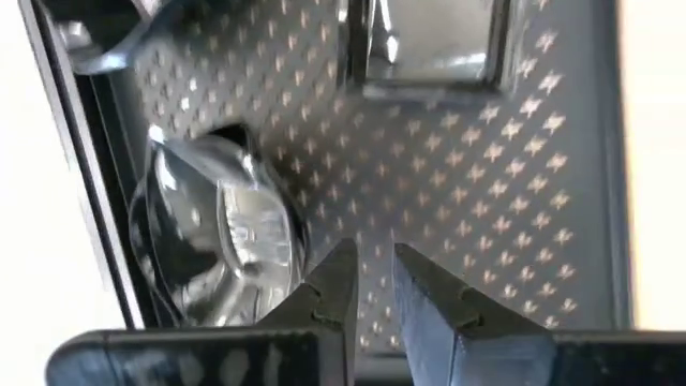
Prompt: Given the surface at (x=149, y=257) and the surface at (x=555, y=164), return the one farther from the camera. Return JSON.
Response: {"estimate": "surface at (x=149, y=257)"}

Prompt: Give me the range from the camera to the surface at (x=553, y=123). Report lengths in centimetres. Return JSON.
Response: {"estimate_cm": 13.8}

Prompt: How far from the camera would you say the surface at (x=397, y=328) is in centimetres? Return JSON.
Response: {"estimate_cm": 17.2}

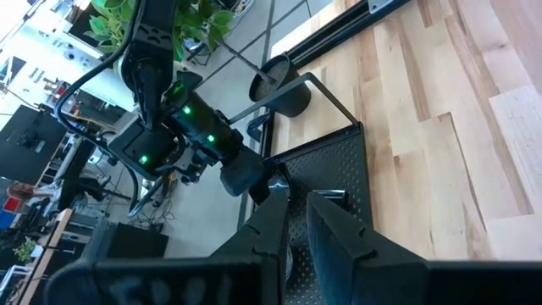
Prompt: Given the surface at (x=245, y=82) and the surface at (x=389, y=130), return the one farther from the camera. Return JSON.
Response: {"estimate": "surface at (x=245, y=82)"}

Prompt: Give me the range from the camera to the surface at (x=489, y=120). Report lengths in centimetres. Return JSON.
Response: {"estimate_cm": 34.1}

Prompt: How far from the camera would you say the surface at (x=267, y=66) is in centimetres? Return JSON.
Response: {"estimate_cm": 62.6}

